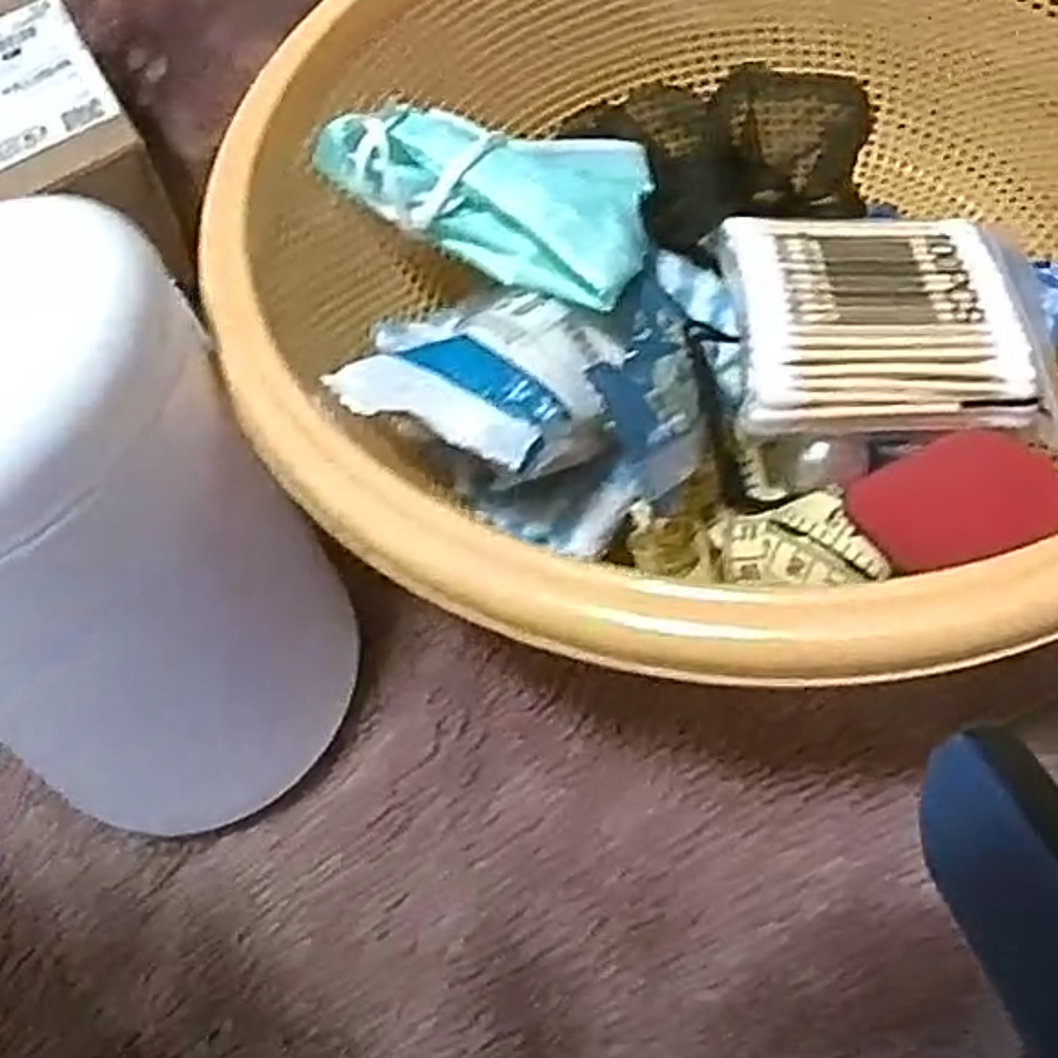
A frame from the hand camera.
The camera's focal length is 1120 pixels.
**Would turning the camera left reduce the error in centring the round yellow perforated plastic basket at (774,256)?
[A] yes [B] no**
[B]

**Is the pixel column number of the round yellow perforated plastic basket at (774,256) lower than that of the image's centre column?
[A] yes [B] no**
[B]

